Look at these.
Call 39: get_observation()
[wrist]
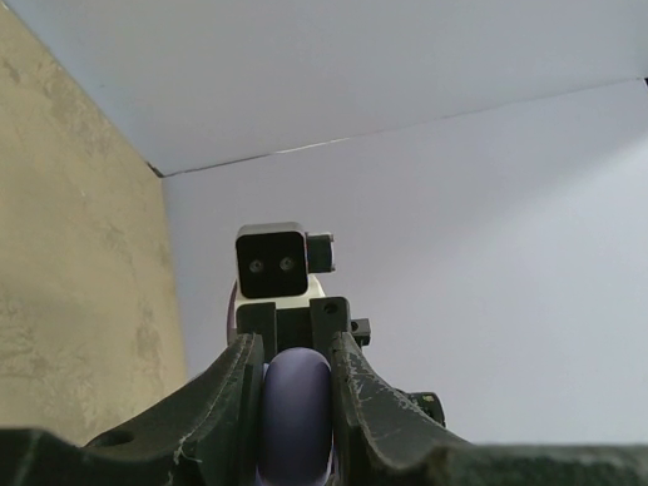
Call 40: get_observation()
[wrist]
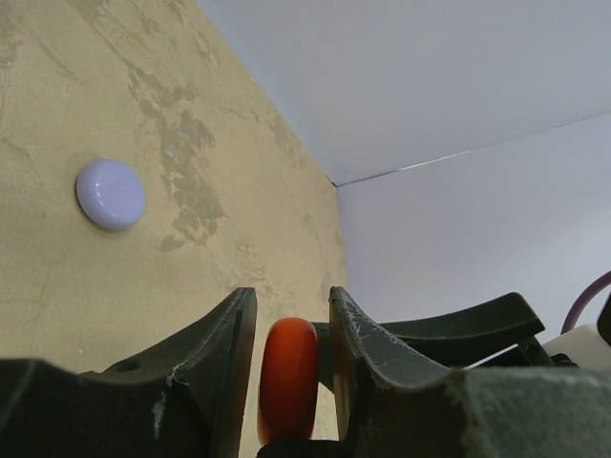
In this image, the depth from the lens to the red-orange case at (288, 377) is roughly 126 mm.
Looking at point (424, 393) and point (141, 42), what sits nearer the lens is point (424, 393).
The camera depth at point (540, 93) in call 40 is 724 mm.
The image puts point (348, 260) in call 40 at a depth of 895 mm.
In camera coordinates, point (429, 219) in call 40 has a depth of 860 mm.
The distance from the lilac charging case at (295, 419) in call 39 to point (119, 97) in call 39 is 649 mm.
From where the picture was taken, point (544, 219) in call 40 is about 767 mm away.
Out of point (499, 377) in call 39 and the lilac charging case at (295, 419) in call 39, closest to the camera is the lilac charging case at (295, 419) in call 39.
